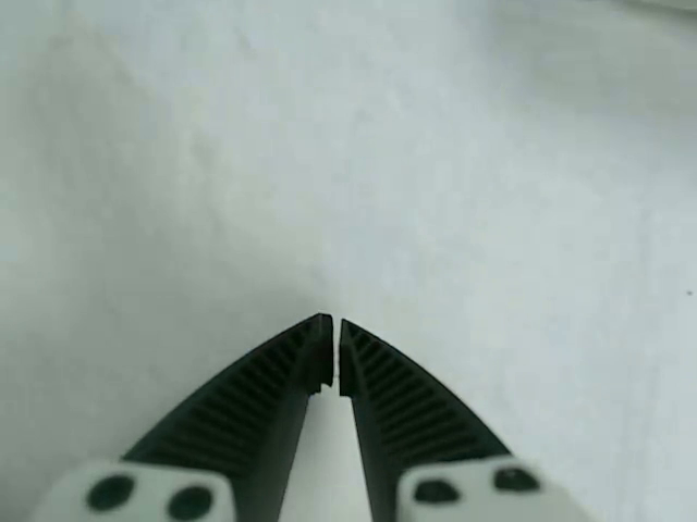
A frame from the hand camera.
(1) Give the depth of pixel 246,253 relative to the camera. Tell me briefly.
Solution: Roughly 5.6 in from the viewpoint.
(2) Give me the depth of pixel 109,127. Answer in a sentence.
Solution: It's roughly 5.7 in from the lens.
(3) From the camera, how far is pixel 203,50? Tell me briefly.
Solution: 5.8 in.
(4) How far off is pixel 335,461 from whoever took this picture? Answer in a sentence.
Solution: I'd estimate 5.4 in.
(5) Give me the depth of pixel 166,15. Answer in a sentence.
Solution: Its depth is about 5.9 in.
